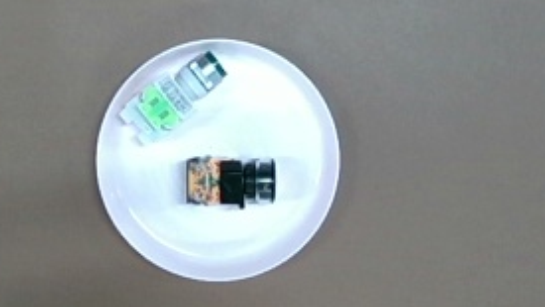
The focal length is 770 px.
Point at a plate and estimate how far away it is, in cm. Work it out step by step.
Location: (264, 113)
Edge pixels: (133, 75), (302, 245)
Span in the image = √((302 - 133)² + (245 - 75)²) = 240 px
Real span ≈ 18.4 cm
Distance from the camera = focal length × real span / span in the image = 770 × 18.4 / 240 = 59.0 cm
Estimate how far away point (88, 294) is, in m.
0.610
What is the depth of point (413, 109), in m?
0.596
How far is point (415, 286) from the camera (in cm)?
60.8
